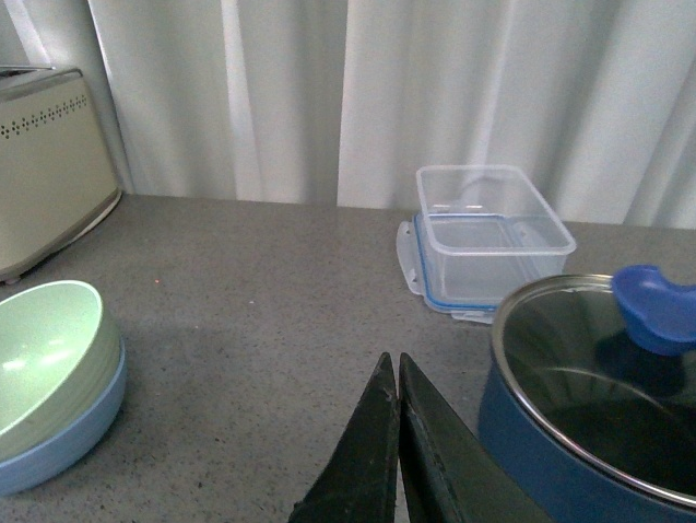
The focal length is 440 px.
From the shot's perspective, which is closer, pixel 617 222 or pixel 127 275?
pixel 127 275

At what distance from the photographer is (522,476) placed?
0.769 feet

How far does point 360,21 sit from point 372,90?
75 millimetres

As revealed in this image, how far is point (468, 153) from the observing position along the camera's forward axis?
56.5 cm

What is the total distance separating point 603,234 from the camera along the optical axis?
55.8 cm

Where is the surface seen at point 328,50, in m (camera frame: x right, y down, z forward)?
(-0.024, -0.253, 0.525)

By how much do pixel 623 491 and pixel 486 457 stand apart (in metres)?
0.166

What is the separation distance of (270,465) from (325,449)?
38 mm

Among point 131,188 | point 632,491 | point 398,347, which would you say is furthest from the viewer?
point 131,188

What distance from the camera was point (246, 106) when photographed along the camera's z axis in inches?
21.79

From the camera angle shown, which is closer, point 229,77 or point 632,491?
point 632,491

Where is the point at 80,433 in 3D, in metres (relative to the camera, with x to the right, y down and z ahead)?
(-0.157, 0.101, 0.252)

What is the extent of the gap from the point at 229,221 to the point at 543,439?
1.557 ft

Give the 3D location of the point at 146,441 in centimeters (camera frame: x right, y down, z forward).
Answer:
(-14.0, 12.5, 29.9)

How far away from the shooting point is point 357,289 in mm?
454

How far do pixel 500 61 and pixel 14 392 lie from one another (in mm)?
549

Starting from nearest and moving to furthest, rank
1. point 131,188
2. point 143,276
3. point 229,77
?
point 143,276 < point 229,77 < point 131,188

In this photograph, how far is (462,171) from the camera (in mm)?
569

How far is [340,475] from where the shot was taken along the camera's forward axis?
0.064 meters

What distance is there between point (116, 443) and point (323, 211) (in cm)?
38.8

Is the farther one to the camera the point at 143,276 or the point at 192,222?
the point at 192,222

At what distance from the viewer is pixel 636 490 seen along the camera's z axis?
0.591 feet

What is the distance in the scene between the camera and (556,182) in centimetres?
57.7
